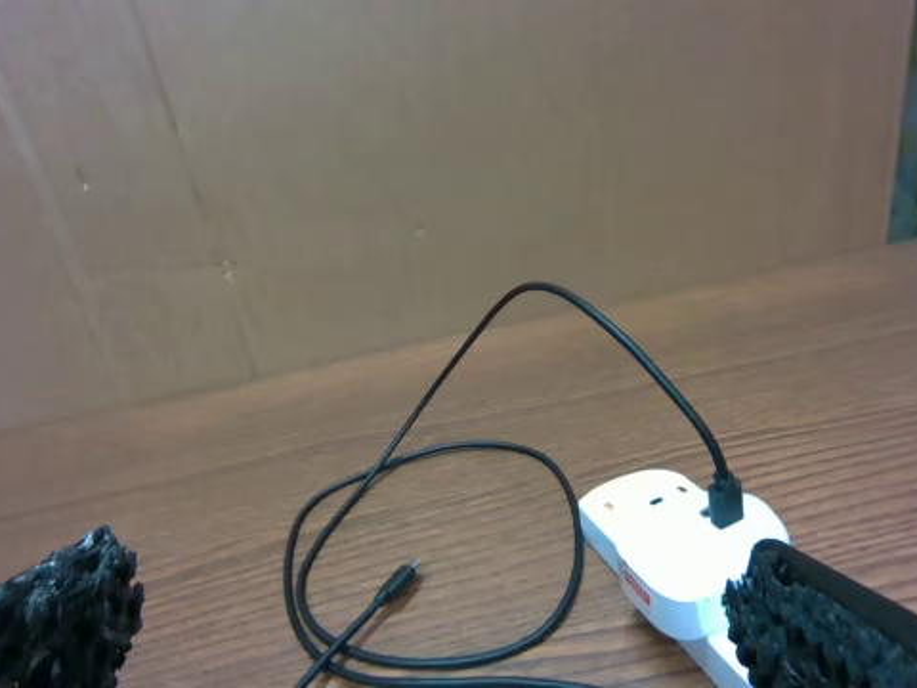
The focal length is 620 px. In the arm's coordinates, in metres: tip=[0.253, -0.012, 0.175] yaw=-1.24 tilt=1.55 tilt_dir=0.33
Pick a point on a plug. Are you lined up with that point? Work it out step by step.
Plug: at (725, 501)
Going straight down, the gripper lands: below the image
Gap right in the image: about 0.094 m
Gap up in the image: about 0.132 m
Image right, in the arm's axes = (cos(yaw), sin(yaw)) = (cos(-1.24), sin(-1.24)) = (0.325, -0.946)
Image up, in the arm's axes = (-sin(yaw), cos(yaw)) = (0.946, 0.325)
Move = gap right * image right + gap up * image up = 0.094 * (0.325, -0.946) + 0.132 * (0.946, 0.325) = (0.155, -0.046) m
New position = tip + move = (0.253, -0.012) + (0.155, -0.046) = (0.408, -0.058) m
Distance to move = sqrt(0.155^2 + (-0.046)^2) = 0.162 m
Lined up (within 0.02 m)? 0.162 >= 0.02, so no
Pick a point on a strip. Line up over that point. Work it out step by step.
Strip: at (661, 536)
Going straight down, the gripper lands: below the image
Gap right in the image: about 0.068 m
Gap up in the image: about 0.137 m
Image right, in the arm's axes = (cos(yaw), sin(yaw)) = (cos(-1.24), sin(-1.24)) = (0.325, -0.946)
Image up, in the arm's axes = (-sin(yaw), cos(yaw)) = (0.946, 0.325)
Move = gap right * image right + gap up * image up = 0.068 * (0.325, -0.946) + 0.137 * (0.946, 0.325) = (0.152, -0.020) m
New position = tip + move = (0.253, -0.012) + (0.152, -0.020) = (0.405, -0.032) m
Distance to move = sqrt(0.152^2 + (-0.020)^2) = 0.153 m
Lined up before the move (within 0.02 m)? 0.153 >= 0.02, so no
